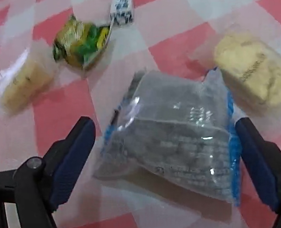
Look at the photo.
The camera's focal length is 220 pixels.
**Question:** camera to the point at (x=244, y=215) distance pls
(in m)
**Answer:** 0.106 meters

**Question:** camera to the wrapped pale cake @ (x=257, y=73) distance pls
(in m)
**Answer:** 0.121 meters

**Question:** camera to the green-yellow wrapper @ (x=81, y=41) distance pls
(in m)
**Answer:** 0.163 meters

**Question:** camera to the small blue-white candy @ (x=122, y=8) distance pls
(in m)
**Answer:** 0.176 meters

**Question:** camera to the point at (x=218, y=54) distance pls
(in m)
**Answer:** 0.135 meters

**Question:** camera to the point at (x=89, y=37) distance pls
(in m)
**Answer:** 0.164 meters

